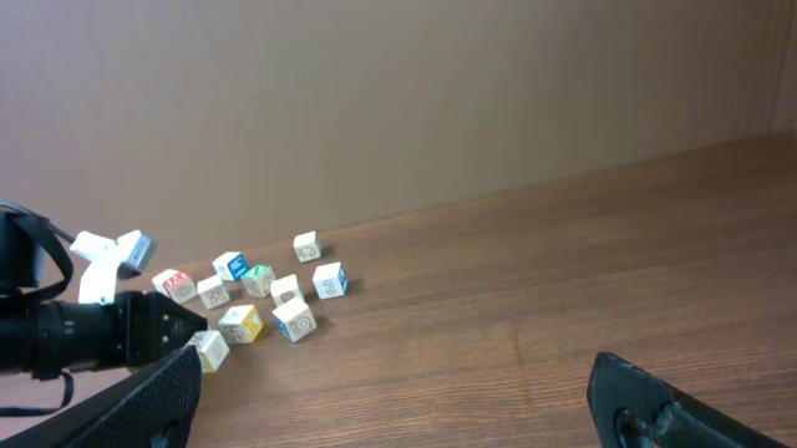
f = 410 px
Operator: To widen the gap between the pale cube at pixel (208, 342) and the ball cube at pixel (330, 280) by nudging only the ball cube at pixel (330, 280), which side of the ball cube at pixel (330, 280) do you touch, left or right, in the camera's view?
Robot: left
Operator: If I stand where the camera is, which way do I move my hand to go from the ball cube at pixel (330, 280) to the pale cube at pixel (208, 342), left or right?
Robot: left
